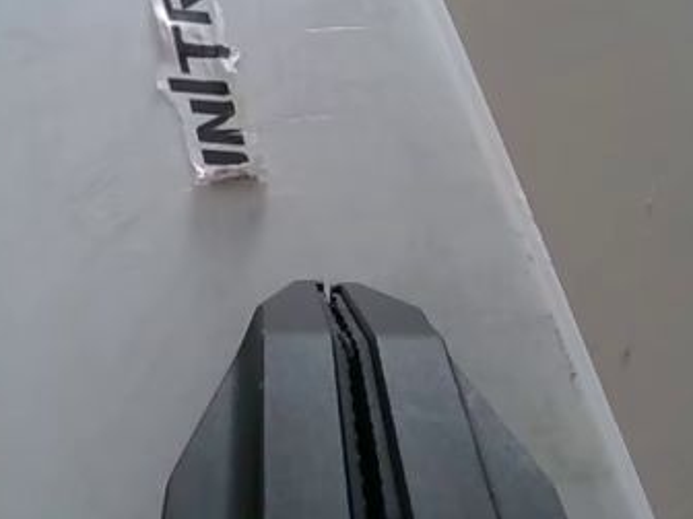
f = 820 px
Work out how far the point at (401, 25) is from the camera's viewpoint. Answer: about 125mm
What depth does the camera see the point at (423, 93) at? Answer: about 121mm
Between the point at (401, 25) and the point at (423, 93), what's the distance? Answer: about 12mm
